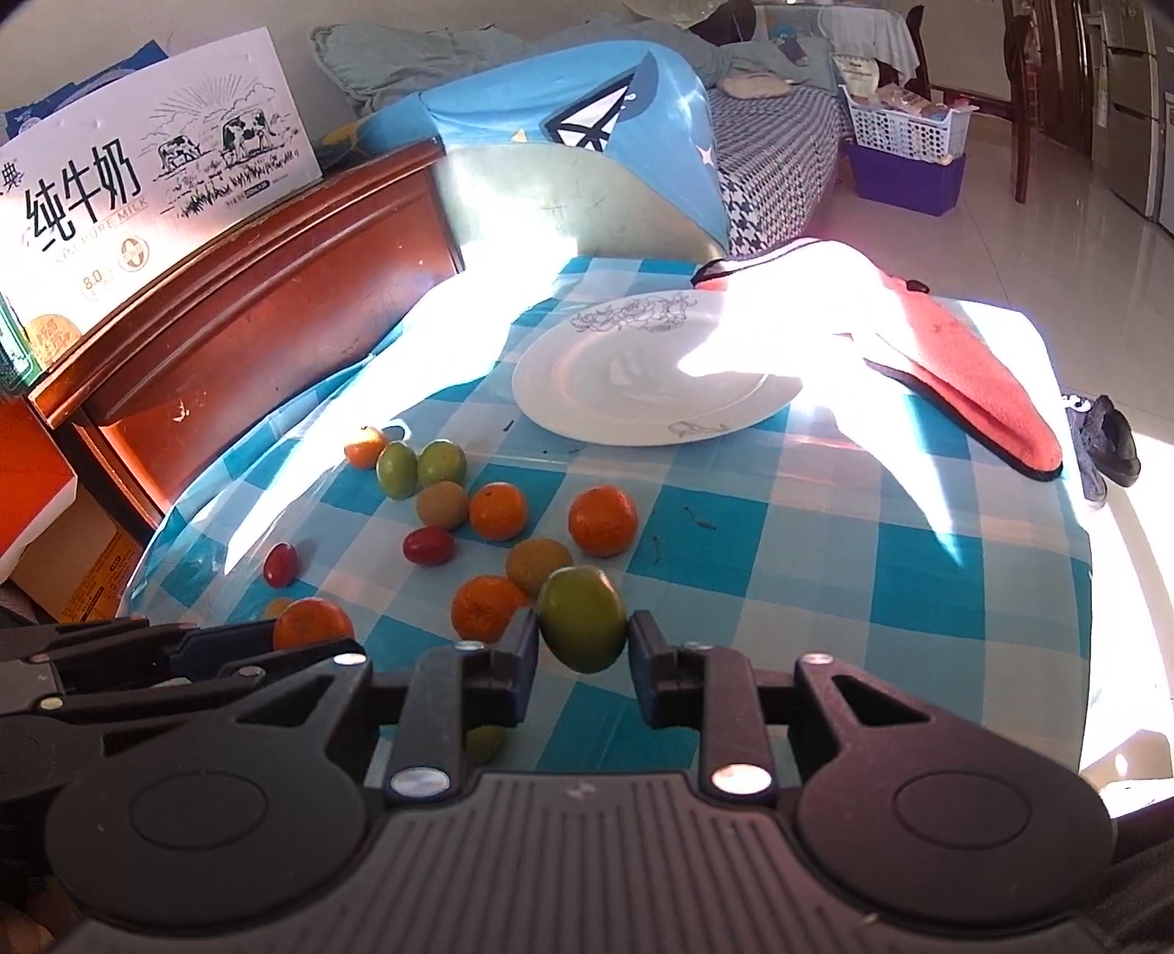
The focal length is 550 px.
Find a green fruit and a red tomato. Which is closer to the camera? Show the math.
Green fruit: pixel (584, 618), depth ≈ 13.7 cm
Red tomato: pixel (428, 547), depth ≈ 27.4 cm
Depths: 13.7 < 27.4
Closer: green fruit
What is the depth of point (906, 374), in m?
0.295
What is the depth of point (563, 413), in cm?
33.3
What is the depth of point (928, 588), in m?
0.205
